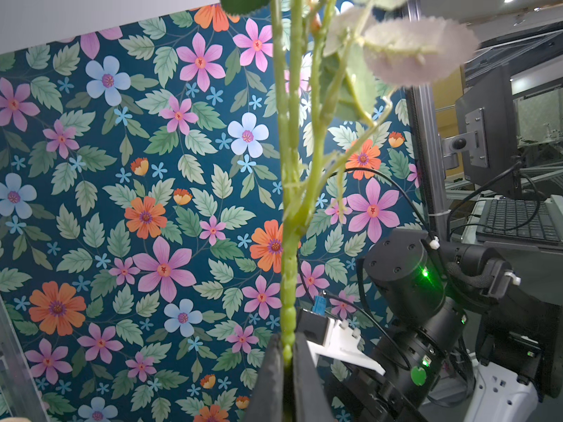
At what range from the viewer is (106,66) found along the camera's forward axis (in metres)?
0.496

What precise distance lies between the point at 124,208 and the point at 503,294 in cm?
64.0

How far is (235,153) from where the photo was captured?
52.5 centimetres

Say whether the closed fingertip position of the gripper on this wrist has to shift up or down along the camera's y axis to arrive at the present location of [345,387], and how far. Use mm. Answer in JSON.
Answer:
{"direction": "down", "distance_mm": 135}

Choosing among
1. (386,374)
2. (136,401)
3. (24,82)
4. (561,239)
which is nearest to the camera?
(386,374)

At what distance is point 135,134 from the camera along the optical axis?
51.1 centimetres

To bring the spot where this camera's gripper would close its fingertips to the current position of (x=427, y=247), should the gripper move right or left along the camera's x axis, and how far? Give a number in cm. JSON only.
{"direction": "right", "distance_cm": 13.4}

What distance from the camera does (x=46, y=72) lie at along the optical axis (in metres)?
0.493

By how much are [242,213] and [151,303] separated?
0.285 meters

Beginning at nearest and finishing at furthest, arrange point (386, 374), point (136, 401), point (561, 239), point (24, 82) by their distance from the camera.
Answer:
point (386, 374)
point (561, 239)
point (24, 82)
point (136, 401)

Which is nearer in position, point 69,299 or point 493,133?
point 493,133

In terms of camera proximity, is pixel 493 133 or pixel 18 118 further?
pixel 18 118

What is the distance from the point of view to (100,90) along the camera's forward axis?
50.0 centimetres

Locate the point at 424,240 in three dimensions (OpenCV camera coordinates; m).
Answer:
(0.133, 0.025, 0.214)

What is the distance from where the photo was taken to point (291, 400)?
7.0 centimetres

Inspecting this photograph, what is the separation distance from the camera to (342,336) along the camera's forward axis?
237 millimetres

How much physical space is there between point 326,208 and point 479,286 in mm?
347

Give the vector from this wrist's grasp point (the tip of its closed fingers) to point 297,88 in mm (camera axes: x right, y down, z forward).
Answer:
(3, -90, -15)

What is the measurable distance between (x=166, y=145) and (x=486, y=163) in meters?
0.669

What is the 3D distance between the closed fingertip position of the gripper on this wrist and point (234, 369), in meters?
0.597

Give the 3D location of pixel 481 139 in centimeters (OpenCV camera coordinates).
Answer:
(41.9, -14.0, 47.9)

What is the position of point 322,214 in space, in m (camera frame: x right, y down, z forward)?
(0.097, 0.008, 0.551)

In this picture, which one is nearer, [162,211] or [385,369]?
[385,369]

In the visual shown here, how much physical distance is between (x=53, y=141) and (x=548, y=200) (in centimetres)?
127.5

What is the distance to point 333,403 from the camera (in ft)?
1.990

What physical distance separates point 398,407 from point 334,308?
410 mm

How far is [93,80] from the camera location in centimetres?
49.7
